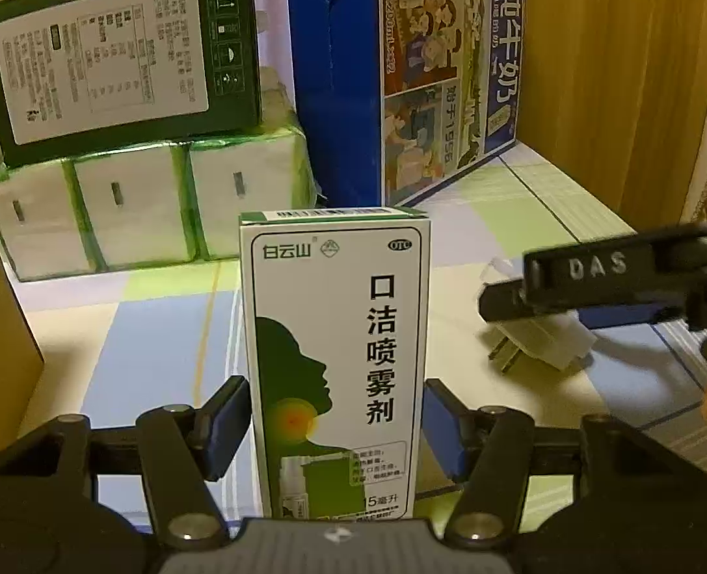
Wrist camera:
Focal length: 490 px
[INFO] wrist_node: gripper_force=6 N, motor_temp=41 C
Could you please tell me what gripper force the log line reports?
The log line reports a gripper force of 6 N.
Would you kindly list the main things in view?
Medicine spray box, tissue packs, dark green box, blue milk carton, white plug, checked cloth, black gripper
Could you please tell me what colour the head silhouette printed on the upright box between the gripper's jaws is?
Dark green
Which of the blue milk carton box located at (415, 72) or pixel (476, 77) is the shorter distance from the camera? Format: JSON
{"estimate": "blue milk carton box located at (415, 72)"}
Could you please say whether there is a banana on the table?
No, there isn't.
